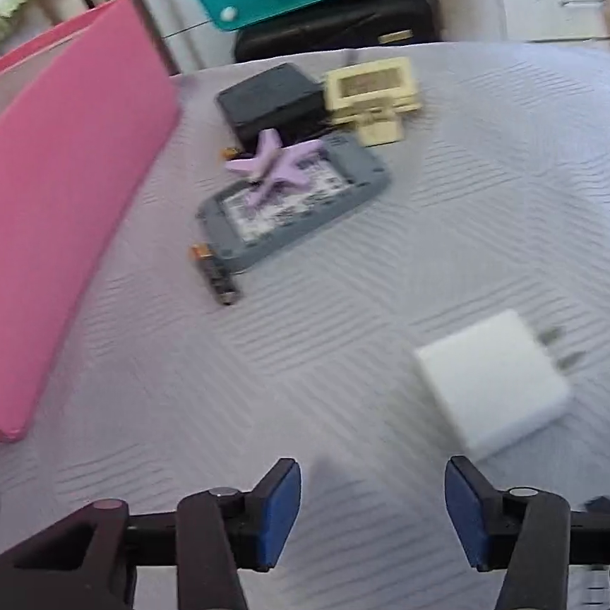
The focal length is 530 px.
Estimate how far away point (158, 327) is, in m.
0.248
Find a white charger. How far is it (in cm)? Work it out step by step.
Location: (493, 383)
Edges: (466, 327), (526, 436)
Size in pixels = sqrt((526 - 466)^2 + (436 - 327)^2) = 124 px
Actual size: about 4.3 cm
Distance from the camera = focal length * actual size / size in pixels = 530 * 4.3 / 124 = 18.4 cm
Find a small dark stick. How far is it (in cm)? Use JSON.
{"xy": [218, 281], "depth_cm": 24.4}
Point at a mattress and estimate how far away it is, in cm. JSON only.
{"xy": [518, 216], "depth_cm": 23.7}
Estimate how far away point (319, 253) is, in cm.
25.0
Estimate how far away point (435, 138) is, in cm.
27.9
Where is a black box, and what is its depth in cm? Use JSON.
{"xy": [272, 99], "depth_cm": 29.9}
